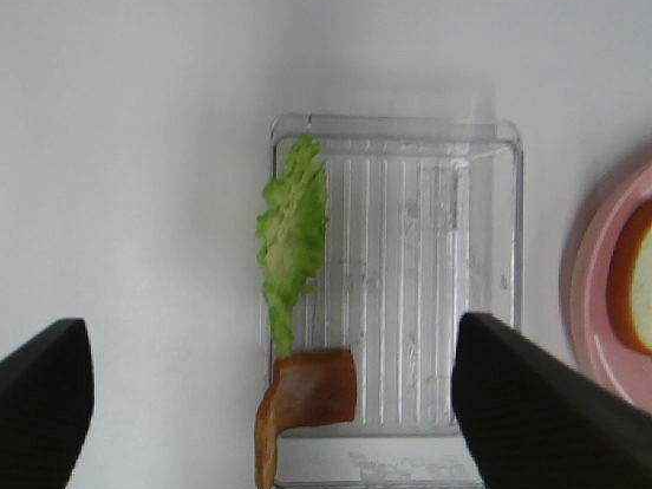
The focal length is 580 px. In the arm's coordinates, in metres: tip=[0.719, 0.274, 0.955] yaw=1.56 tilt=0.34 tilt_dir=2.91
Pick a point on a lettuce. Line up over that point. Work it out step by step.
Lettuce: at (288, 212)
Going straight down, the gripper lands at: (233, 242)
Gap right in the picture ≈ 0.026 m
Gap up in the picture ≈ 0.021 m
Picture right, in the arm's axes = (cos(yaw), sin(yaw)) = (cos(1.56), sin(1.56)) = (0.011, 1.000)
Picture up, in the arm's axes = (-sin(yaw), cos(yaw)) = (-1.000, 0.011)
Move = gap right × picture right + gap up × picture up = 0.026 × (0.011, 1.000) + 0.021 × (-1.000, 0.011) = (-0.021, 0.026) m
Goal = tip + move = (0.719, 0.274) + (-0.021, 0.026) = (0.698, 0.300) m
Length of the move = √((-0.021)² + 0.026²) = 0.033 m
Already lined up (within 0.02 m)? 0.033 ≥ 0.02, so no
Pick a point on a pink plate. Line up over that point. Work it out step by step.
Pink plate: at (621, 370)
Going straight down, the gripper lands at: (233, 242)
Gap right in the picture ≈ 0.237 m
Gap up in the picture ≈ -0.073 m
Picture right, in the arm's axes = (cos(yaw), sin(yaw)) = (cos(1.56), sin(1.56)) = (0.011, 1.000)
Picture up, in the arm's axes = (-sin(yaw), cos(yaw)) = (-1.000, 0.011)
Move = gap right × picture right + gap up × picture up = 0.237 × (0.011, 1.000) + (-0.073) × (-1.000, 0.011) = (0.076, 0.236) m
Goal = tip + move = (0.719, 0.274) + (0.076, 0.236) = (0.795, 0.510) m
Length of the move = √(0.076² + 0.236²) = 0.248 m
Already lined up (within 0.02 m)? 0.248 ≥ 0.02, so no
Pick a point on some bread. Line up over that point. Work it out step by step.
Bread: at (630, 276)
Going straight down, the gripper lands at: (233, 242)
Gap right in the picture ≈ 0.230 m
Gap up in the picture ≈ -0.015 m
Picture right, in the arm's axes = (cos(yaw), sin(yaw)) = (cos(1.56), sin(1.56)) = (0.011, 1.000)
Picture up, in the arm's axes = (-sin(yaw), cos(yaw)) = (-1.000, 0.011)
Move = gap right × picture right + gap up × picture up = 0.230 × (0.011, 1.000) + (-0.015) × (-1.000, 0.011) = (0.018, 0.230) m
Goal = tip + move = (0.719, 0.274) + (0.018, 0.230) = (0.737, 0.504) m
Length of the move = √(0.018² + 0.230²) = 0.231 m
Already lined up (within 0.02 m)? 0.231 ≥ 0.02, so no
